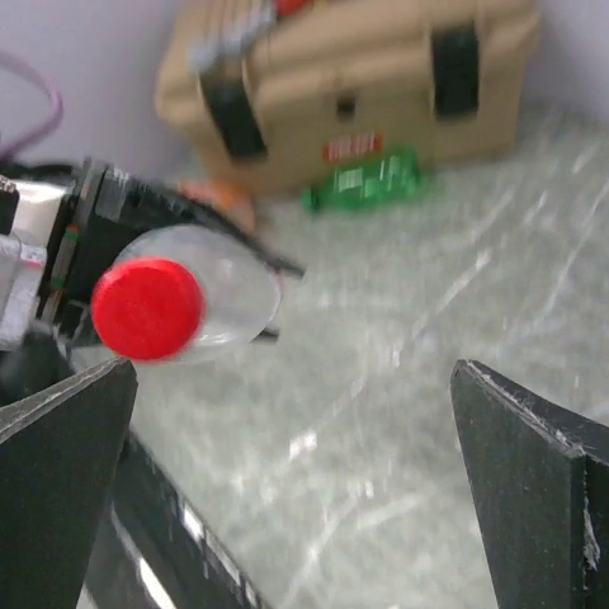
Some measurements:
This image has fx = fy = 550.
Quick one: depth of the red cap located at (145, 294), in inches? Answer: 7.4
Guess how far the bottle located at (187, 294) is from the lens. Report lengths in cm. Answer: 19.2
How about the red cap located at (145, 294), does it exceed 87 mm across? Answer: no
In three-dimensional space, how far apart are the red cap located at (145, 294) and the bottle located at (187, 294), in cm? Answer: 1.4
